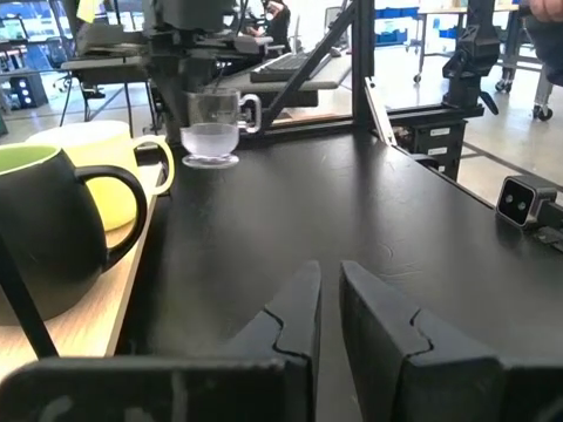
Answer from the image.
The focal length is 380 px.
Operator: Looking at this photo, is the surface at (477, 240) or the surface at (520, 118) farther from where the picture was taken?
Robot: The surface at (520, 118) is farther.
Operator: Can you tell me whether the surface at (303, 245) or the surface at (366, 315) is closer to the camera?
Robot: The surface at (366, 315) is nearer.
Operator: Measure how far the surface at (366, 315) and the surface at (303, 245) are from each other. Measure in meters.
Robot: About 0.343 m.
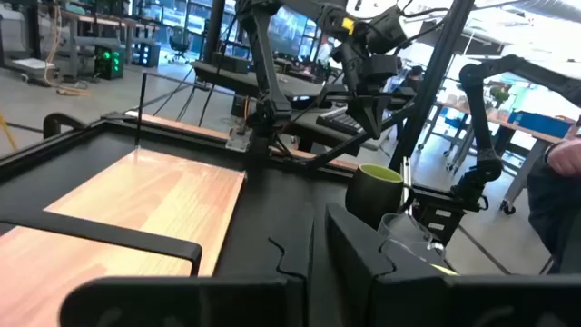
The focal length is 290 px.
Operator: Looking at this photo, is the surface at (144, 211) or the surface at (493, 254) farther from where the picture was taken?
Robot: The surface at (493, 254) is farther.
Operator: Can you tell me whether the surface at (355, 233) or the surface at (372, 40) is closer to the camera?
Robot: The surface at (355, 233) is nearer.
Operator: Measure how far the surface at (493, 254) and the surface at (113, 203) are from each other. Measure in meters.
Robot: About 2.975 m.
